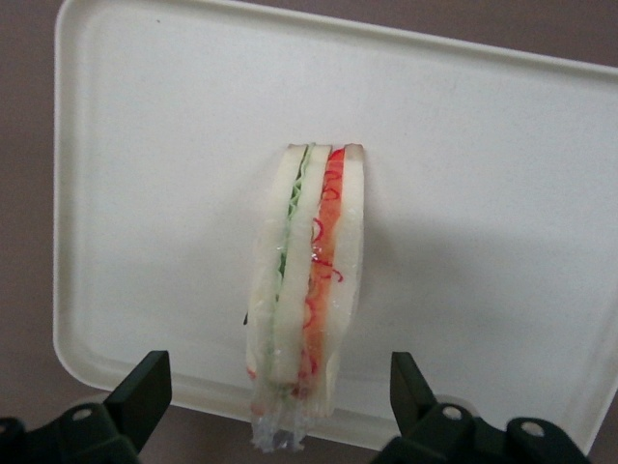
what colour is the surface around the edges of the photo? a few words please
a plain brownish surface
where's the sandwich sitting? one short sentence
the sandwich is on the tray.
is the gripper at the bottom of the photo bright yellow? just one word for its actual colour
black
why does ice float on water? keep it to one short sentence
ice is less dense than liquid water, so it floats.
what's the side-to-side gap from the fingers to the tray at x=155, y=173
left: 89 millimetres
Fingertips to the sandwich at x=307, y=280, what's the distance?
35 millimetres
